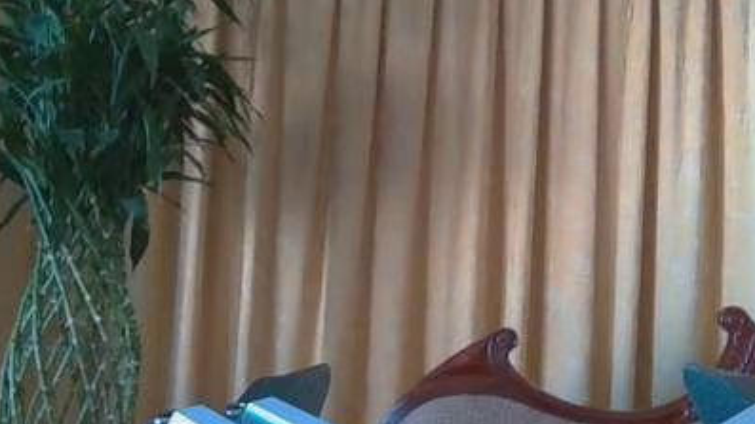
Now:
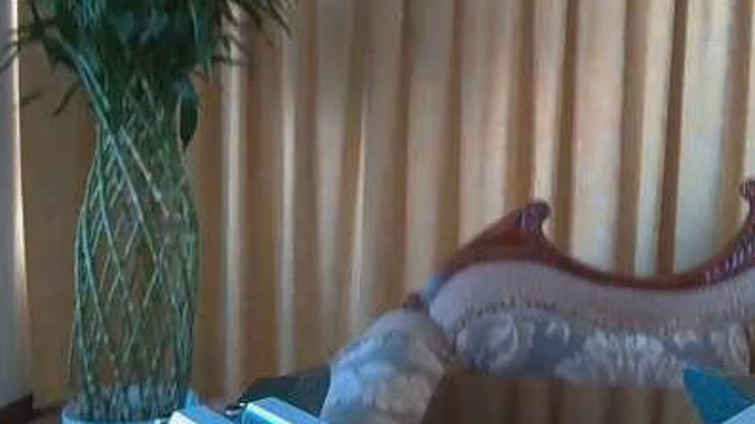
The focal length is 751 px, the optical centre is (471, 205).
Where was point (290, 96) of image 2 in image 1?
[252, 214]
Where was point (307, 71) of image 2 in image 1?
[271, 189]
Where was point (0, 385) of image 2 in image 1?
out of view
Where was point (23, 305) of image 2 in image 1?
out of view
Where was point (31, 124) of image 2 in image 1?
out of view
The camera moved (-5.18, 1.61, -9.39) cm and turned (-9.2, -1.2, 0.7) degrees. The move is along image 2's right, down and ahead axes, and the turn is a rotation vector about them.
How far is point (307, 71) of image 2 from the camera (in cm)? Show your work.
Match in image 1: (271, 189)
Lens distortion: small
Without the rotation = (271, 189) rotated by (9.2, 1.2, -0.7) degrees = (284, 70)
Parallax in x = 284 − 307 = -23 px
Pixels from centre = 284 − 471 = -187 px
Depth = (focal length × move right − pixels from centre × move ahead) ÷ parallax = (751 × (-5.18) − (-187) × (-9.39)) ÷ (-23) = (-3890.18 − 1755.93) ÷ (-23) = -5646.11 ÷ (-23) = 245.5 cm
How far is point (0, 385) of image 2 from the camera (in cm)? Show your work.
Match in image 1: out of view, so can't triangulate
Estimated depth ≈ 254.4 cm
